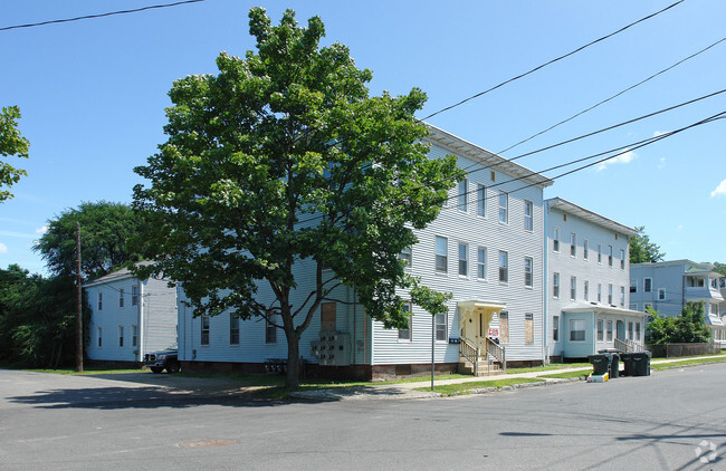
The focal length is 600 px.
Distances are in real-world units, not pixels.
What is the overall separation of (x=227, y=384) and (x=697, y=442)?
17828mm

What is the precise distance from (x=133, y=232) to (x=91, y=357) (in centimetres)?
1644

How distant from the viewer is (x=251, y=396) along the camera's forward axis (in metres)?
19.5

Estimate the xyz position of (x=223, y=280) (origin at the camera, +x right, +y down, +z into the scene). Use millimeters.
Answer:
(-4299, 1398, 18656)

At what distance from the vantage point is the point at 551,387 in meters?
21.9

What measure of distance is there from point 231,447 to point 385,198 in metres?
10.2

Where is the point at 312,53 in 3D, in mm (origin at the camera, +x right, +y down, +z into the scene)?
(-1589, -5712, 18875)

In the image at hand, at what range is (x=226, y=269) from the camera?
62.1 ft

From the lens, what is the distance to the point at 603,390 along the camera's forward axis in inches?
781

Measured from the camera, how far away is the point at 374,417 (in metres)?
13.5

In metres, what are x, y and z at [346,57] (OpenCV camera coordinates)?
(-0.52, -5.77, 19.55)

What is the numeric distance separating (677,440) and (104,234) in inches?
2225

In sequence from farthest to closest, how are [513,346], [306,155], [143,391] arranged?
[513,346] > [143,391] > [306,155]

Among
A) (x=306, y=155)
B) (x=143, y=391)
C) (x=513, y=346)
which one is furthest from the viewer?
(x=513, y=346)

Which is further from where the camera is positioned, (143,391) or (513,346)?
(513,346)

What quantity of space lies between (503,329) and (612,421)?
1741cm

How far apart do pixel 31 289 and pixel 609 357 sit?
4209 cm

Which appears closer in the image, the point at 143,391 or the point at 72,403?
the point at 72,403

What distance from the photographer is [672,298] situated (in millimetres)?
60562

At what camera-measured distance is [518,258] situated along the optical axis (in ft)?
104

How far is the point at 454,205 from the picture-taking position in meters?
27.5

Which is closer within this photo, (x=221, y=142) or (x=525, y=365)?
(x=221, y=142)

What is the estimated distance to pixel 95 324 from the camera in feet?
153
